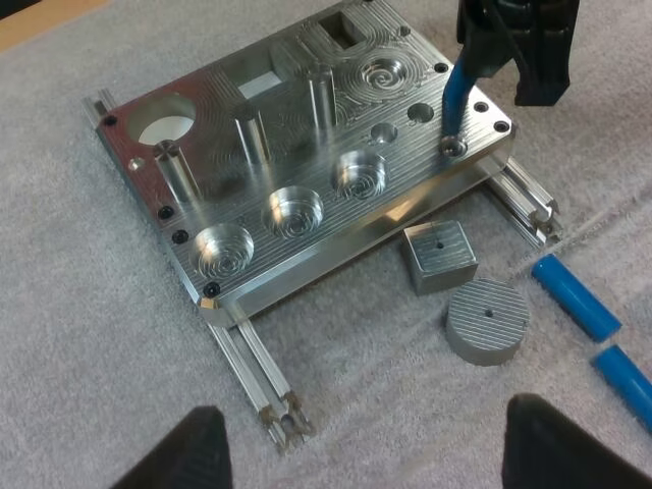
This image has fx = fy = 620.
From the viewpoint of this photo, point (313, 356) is 411 mm away.
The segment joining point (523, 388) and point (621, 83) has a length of 280 mm.
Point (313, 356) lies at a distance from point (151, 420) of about 110 mm.
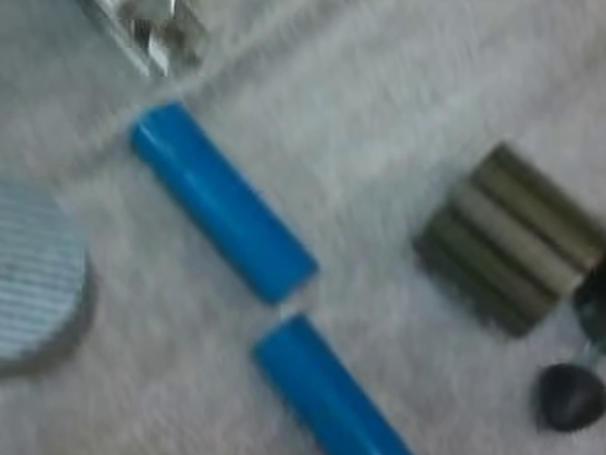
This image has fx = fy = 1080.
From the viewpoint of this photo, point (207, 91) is 321 mm away.
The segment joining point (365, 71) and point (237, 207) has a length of 66 mm.
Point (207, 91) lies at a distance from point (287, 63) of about 27 mm.
